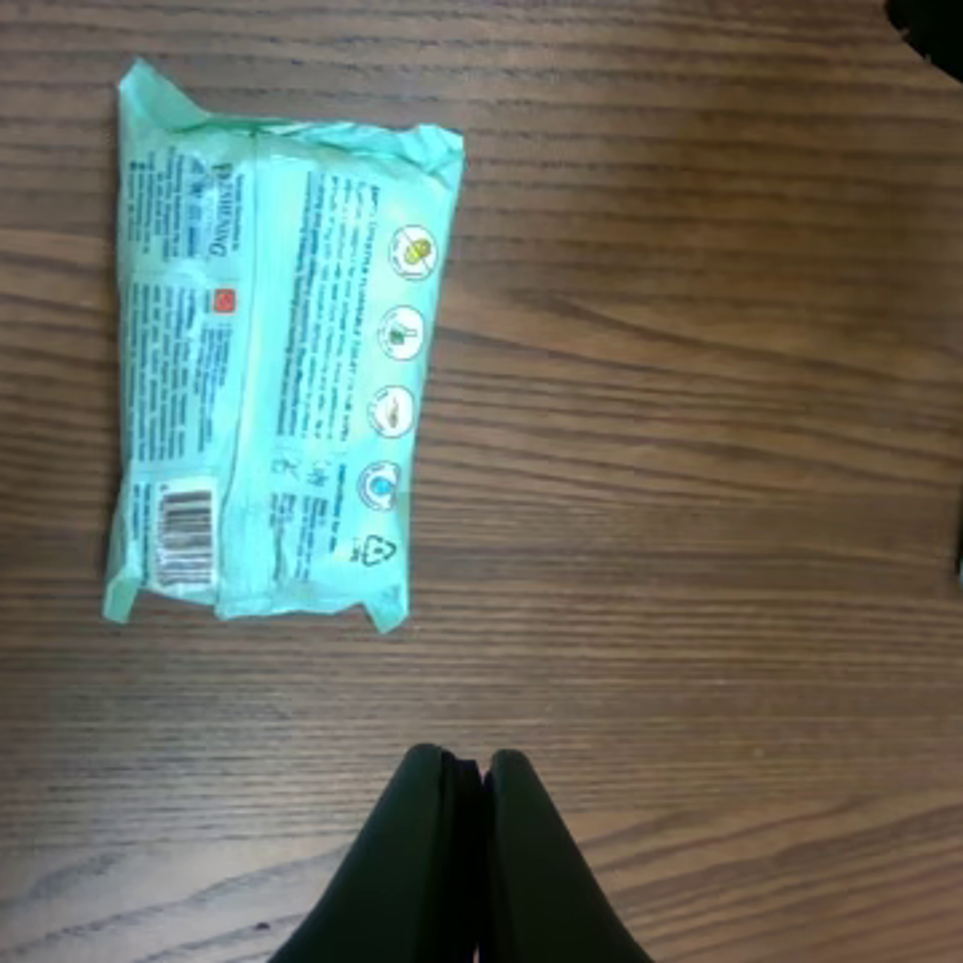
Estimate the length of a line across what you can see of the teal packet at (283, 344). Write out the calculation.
Actual size ≈ 12.2 cm
Edge pixels: (273, 614), (293, 120)
Apparent size = sqrt((293 - 273)^2 + (614 - 120)^2) = 494 px
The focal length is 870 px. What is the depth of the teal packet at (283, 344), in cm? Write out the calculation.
Depth = focal length * actual size / apparent size = 870 * 12.2 / 494 = 21.5 cm
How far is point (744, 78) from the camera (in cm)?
24.8
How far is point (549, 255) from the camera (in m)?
0.242
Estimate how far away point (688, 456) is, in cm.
26.7
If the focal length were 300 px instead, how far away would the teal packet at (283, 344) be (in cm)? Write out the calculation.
Depth = focal length * actual size / apparent size = 300 * 12.2 / 494 = 7.4 cm
